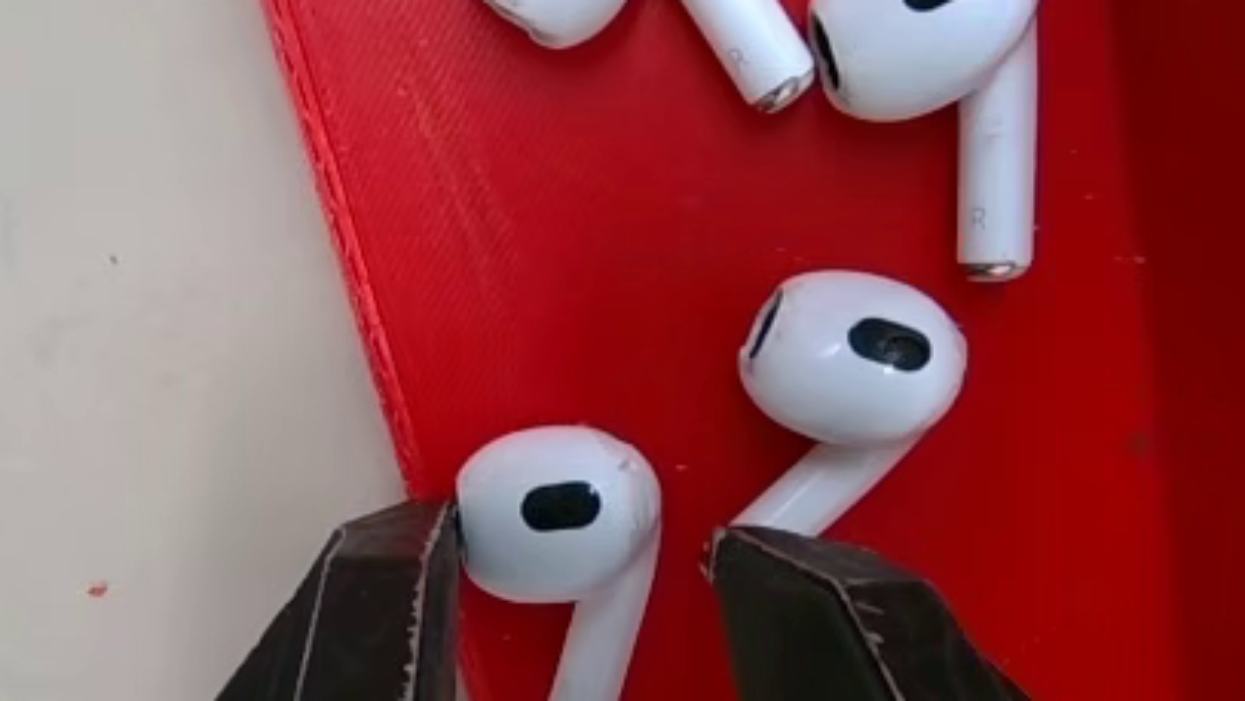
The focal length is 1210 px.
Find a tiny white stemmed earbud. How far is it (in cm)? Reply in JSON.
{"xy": [561, 497], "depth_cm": 9.9}
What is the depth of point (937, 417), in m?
0.103
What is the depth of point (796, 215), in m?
0.106
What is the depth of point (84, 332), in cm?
10.7
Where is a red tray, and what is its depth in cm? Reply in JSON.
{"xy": [1166, 503], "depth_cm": 11.3}
